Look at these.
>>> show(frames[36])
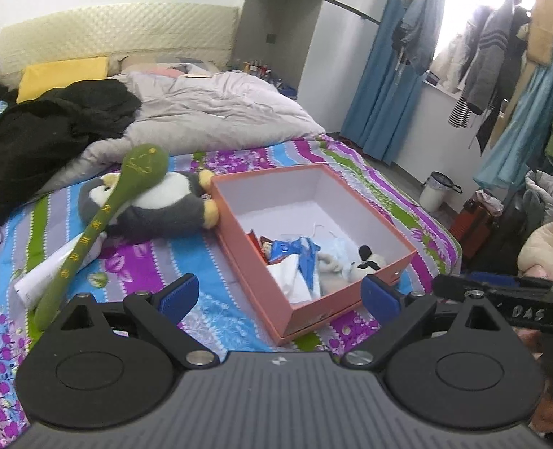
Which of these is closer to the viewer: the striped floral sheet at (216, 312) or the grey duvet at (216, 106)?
Pretty sure it's the striped floral sheet.
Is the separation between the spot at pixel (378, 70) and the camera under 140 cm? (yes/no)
no
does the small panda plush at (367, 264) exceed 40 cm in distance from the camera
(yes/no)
yes
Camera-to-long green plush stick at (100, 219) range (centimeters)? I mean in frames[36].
Somewhere near 42.6 cm.
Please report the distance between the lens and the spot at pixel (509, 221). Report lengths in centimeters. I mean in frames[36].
The depth is 116.0 cm.
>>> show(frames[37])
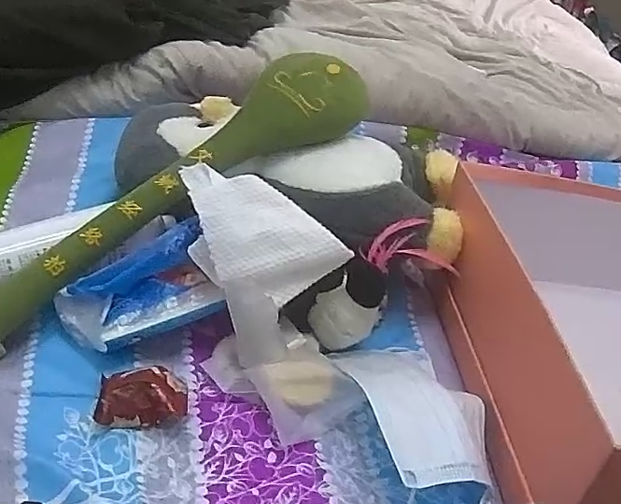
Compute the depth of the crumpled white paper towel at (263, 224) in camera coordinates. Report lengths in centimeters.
It's 50.1 cm away.
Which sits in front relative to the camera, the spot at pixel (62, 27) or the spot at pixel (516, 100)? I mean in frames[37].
That would be the spot at pixel (62, 27).
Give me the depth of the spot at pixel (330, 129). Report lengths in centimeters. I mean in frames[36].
It's roughly 253.3 cm from the lens.
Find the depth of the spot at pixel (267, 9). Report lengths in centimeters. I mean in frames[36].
Looks like 168.4 cm.
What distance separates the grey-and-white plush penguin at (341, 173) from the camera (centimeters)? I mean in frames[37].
Roughly 59.4 cm.
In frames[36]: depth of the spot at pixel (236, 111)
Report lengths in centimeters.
About 99.4 cm.
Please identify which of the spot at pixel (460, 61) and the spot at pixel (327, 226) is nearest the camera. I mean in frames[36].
The spot at pixel (327, 226), it seems.
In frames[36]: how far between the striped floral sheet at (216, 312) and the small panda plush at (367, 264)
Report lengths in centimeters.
Around 31.2 cm.
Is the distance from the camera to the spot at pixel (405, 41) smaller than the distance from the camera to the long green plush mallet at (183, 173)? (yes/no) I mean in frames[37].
no
